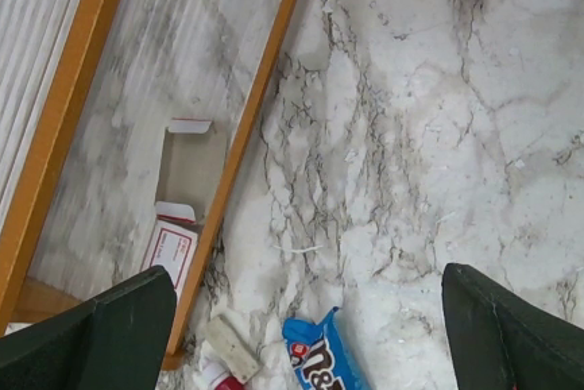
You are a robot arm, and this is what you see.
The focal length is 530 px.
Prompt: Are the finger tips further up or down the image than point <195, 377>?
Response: The finger tips are further up in the image.

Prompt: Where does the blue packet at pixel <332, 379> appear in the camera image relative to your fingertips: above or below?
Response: The blue packet at pixel <332, 379> appears below the fingertips in the camera image.

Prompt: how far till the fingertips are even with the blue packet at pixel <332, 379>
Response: Around 5.9 centimetres forward.

